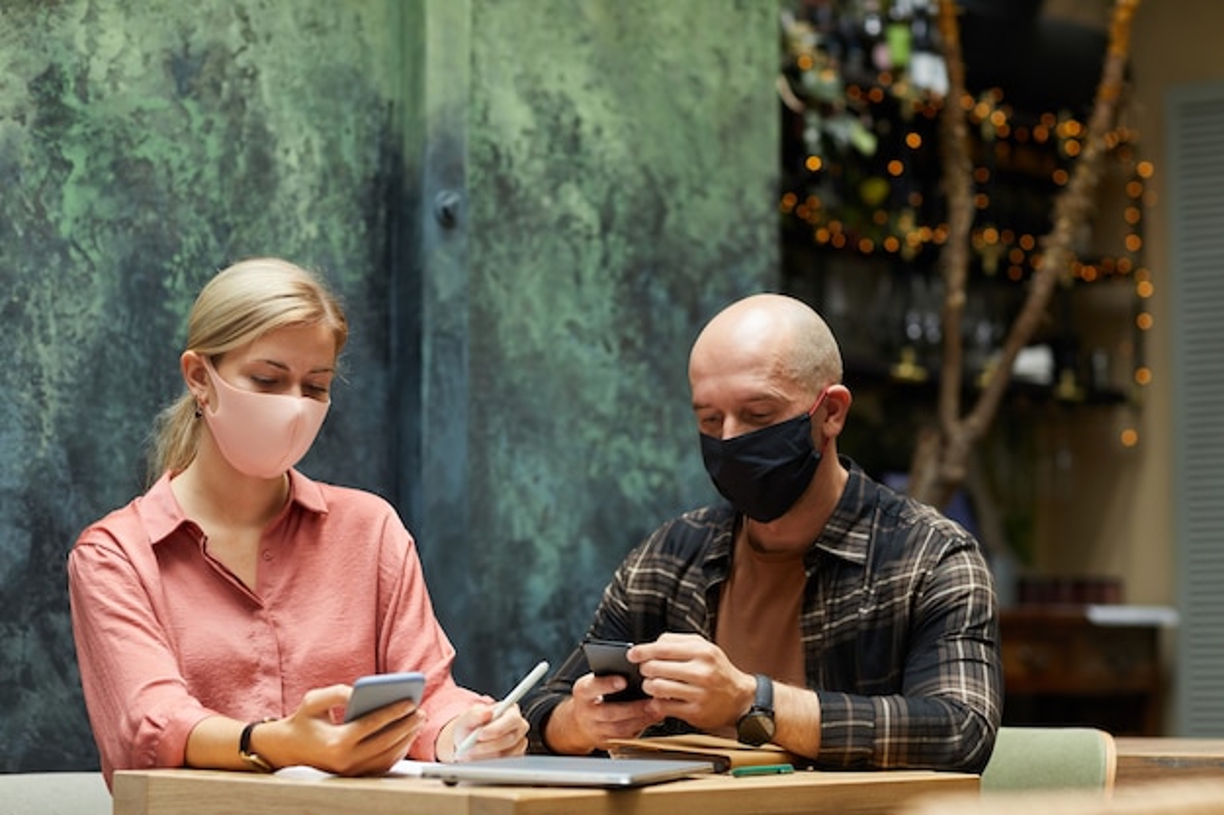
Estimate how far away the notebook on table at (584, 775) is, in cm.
197.4
